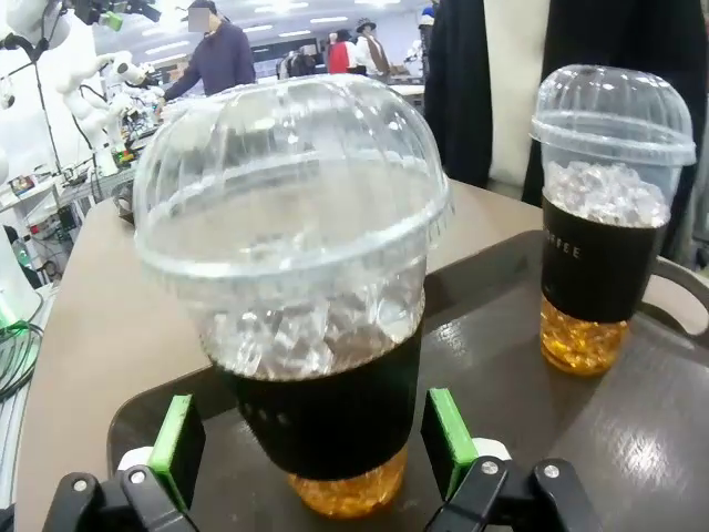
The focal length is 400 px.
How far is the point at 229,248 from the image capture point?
86mm

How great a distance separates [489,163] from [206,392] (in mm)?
514

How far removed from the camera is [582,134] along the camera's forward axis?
148 millimetres

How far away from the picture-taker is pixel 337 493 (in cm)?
15.2

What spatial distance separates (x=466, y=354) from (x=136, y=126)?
2.965m

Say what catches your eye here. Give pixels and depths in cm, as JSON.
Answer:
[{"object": "dark sleeve", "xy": [328, 410], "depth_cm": 10.8}]

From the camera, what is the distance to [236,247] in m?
0.086

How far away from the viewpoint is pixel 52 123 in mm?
1948

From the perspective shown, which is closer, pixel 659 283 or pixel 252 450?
pixel 252 450

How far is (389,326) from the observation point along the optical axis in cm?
10.3

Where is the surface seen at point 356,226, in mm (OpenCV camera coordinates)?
(0, -11, 88)

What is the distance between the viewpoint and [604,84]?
138 mm

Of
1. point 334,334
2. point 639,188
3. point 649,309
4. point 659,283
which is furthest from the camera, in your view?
point 659,283

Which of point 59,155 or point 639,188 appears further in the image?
point 59,155

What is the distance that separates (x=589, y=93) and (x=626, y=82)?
19 millimetres

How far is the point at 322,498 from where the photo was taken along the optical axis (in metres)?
0.157

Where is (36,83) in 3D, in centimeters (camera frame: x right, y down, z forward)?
(-203.5, -124.0, 174.9)

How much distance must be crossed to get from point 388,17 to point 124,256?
20.787 ft
